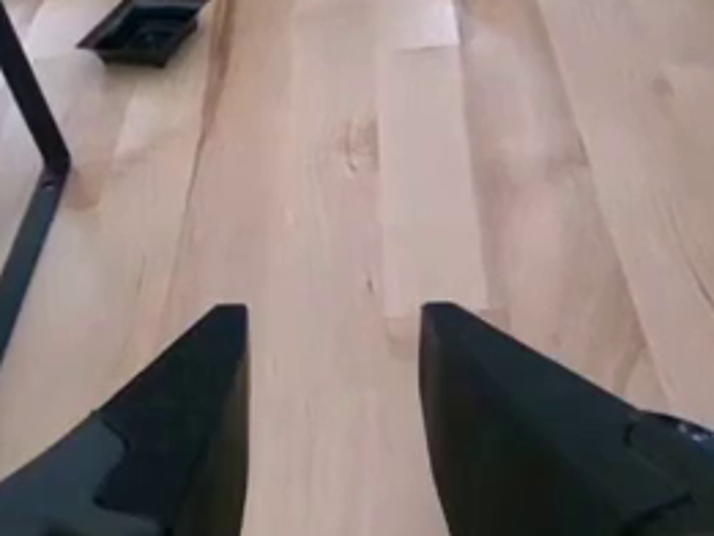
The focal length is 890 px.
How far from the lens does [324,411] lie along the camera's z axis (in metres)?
0.327

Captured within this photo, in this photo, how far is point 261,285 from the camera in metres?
0.376

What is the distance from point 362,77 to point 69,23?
0.224 metres

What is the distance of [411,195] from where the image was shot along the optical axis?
40.2 cm

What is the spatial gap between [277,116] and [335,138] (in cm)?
3.9

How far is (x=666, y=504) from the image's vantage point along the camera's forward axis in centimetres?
6.4

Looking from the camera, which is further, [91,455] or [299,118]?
[299,118]

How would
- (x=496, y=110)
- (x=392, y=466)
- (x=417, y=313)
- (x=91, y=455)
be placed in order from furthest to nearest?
(x=496, y=110), (x=417, y=313), (x=392, y=466), (x=91, y=455)

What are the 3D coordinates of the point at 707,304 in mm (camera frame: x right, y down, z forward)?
(126, 13, 340)

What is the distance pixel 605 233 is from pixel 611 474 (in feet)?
1.034

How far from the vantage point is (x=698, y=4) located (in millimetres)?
480

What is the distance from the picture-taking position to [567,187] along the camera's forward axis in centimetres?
39.3

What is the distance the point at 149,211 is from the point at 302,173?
0.250 feet

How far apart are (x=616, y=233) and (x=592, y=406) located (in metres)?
0.304

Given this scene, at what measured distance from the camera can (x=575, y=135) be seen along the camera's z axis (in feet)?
1.369

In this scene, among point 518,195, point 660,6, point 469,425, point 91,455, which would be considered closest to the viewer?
point 91,455

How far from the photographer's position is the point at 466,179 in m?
0.405

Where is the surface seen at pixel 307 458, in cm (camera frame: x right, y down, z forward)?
(-1.8, 6.6, 31.4)

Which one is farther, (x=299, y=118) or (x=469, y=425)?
(x=299, y=118)

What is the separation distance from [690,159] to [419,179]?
0.116m

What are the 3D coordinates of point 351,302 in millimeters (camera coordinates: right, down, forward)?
(-3, 13, 362)

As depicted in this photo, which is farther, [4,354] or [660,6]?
[660,6]

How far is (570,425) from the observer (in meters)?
0.076
